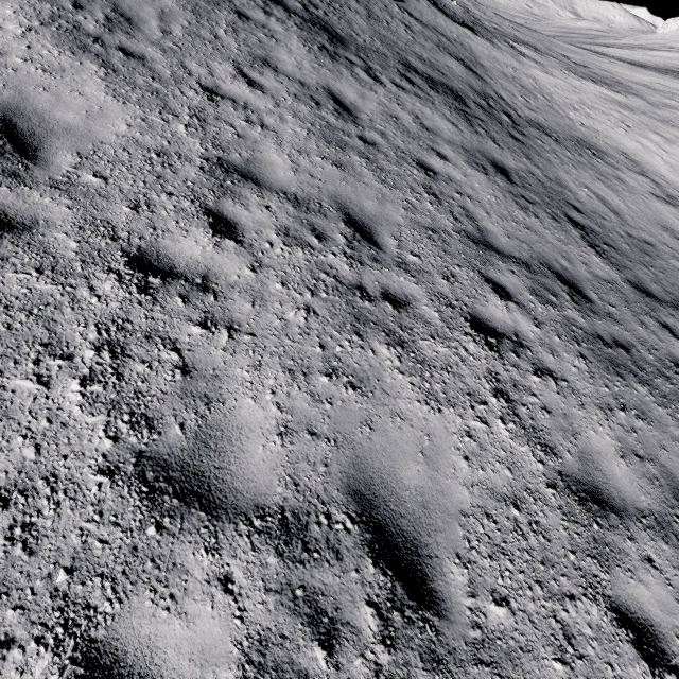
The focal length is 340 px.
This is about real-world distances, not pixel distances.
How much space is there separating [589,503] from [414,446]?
6.77 ft

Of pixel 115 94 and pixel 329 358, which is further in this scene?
pixel 115 94

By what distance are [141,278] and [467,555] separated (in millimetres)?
4009

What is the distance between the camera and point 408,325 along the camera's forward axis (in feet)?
14.0

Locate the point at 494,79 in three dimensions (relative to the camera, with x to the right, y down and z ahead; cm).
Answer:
(657, -1101, 1435)

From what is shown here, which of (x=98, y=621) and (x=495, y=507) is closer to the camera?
(x=98, y=621)

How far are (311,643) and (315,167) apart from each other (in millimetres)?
5880

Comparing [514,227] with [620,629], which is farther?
[514,227]

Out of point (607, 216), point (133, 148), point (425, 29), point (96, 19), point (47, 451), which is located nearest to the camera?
point (47, 451)

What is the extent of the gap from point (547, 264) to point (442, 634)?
6.17 m

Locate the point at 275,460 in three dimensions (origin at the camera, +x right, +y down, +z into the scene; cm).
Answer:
(-54, 103, 287)

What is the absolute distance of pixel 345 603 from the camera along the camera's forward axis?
98.0 inches

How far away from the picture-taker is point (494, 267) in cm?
566

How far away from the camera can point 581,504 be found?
3588 millimetres

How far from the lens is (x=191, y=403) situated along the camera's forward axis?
9.57ft

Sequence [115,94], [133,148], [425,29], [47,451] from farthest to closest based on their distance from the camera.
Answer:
[425,29] → [115,94] → [133,148] → [47,451]

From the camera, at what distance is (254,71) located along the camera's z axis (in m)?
6.75

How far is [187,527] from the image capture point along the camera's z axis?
2451mm

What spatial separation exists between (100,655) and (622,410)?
233 inches

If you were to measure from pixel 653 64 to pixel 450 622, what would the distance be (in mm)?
60994

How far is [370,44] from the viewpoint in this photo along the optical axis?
10.5 metres

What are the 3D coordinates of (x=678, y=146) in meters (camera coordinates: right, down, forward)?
(15.09, -8.57, 15.11)

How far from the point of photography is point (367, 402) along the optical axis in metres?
3.46
